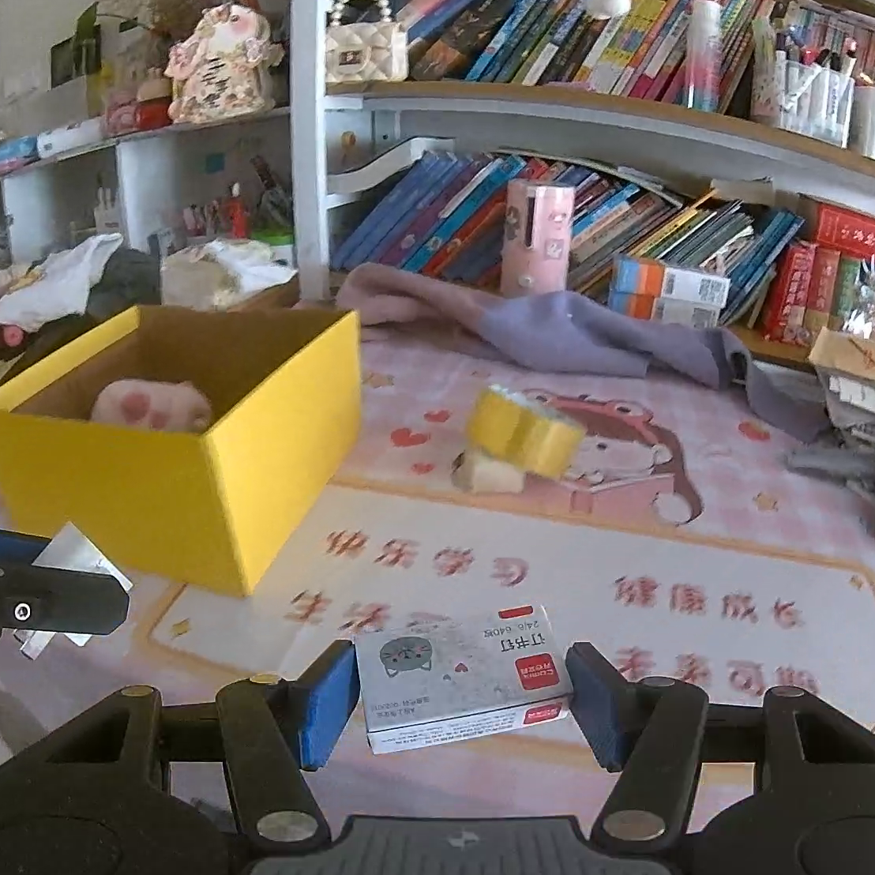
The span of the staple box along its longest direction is 1.8 inches.
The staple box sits 5.1 inches from the camera.
